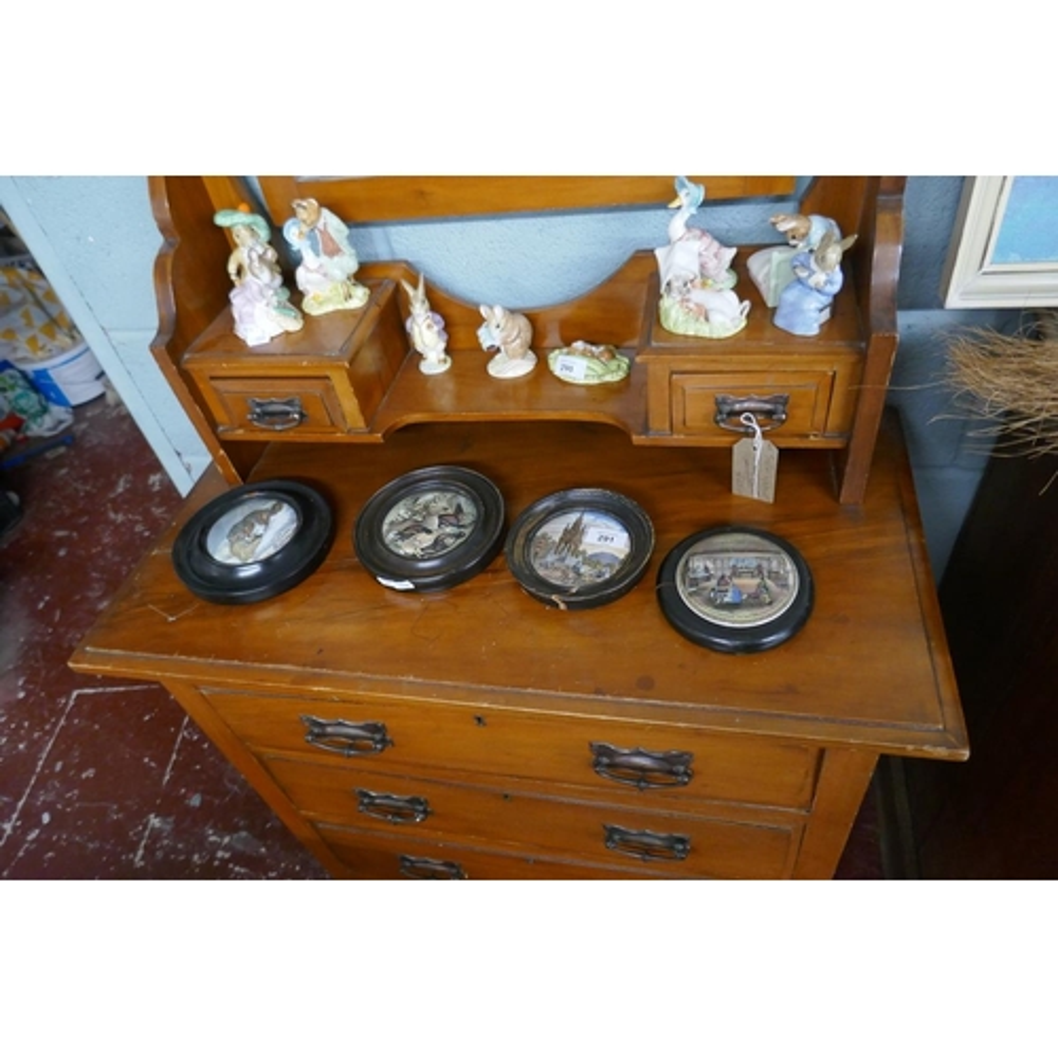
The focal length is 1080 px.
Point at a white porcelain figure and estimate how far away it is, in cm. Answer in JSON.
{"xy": [697, 274], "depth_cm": 108.3}
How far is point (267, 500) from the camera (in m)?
1.289
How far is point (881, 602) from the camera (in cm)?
109.3
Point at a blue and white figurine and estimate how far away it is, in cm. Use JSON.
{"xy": [813, 278], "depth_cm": 104.1}
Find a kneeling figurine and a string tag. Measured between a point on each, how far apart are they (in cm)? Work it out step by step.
Kneeling figurine: pixel (257, 280), depth: about 118.1 cm
String tag: pixel (754, 464), depth: about 115.5 cm
Offset across the image: about 57.7 cm
Depth offset = 118.1 - 115.5 = 2.6 cm
Distance = sqrt(offset across the image^2 + depth offset^2) = sqrt(57.7^2 + 2.6^2) = 57.8 cm
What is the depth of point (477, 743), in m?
1.190
